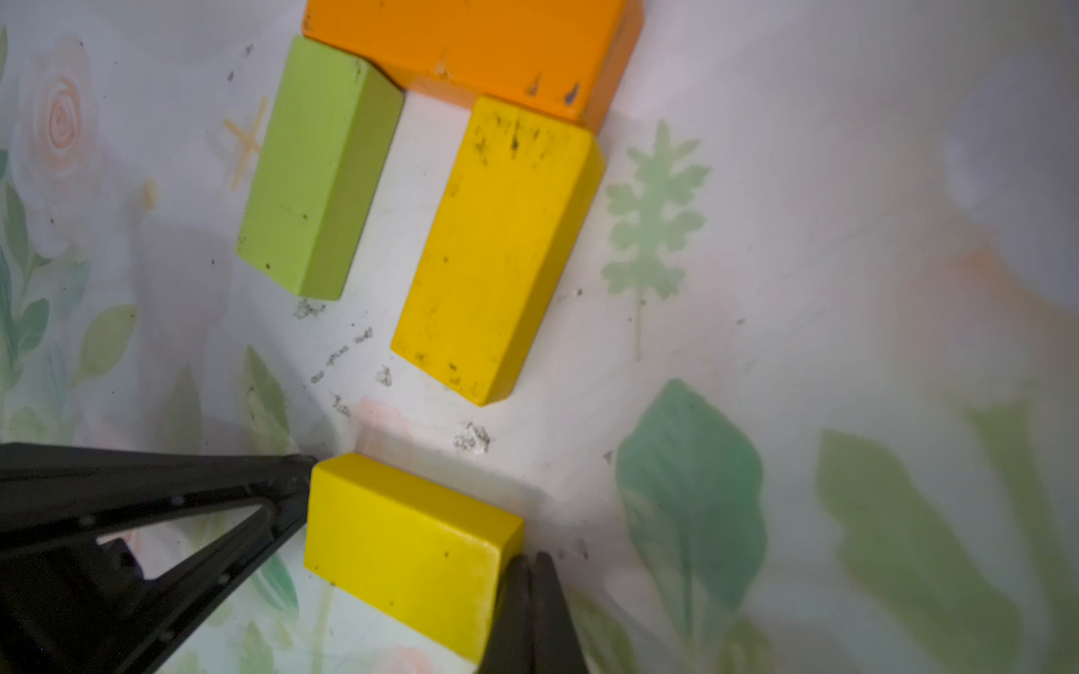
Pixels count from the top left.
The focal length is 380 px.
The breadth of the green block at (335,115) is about 3.3 cm.
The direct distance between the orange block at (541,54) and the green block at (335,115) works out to 5.6 cm.
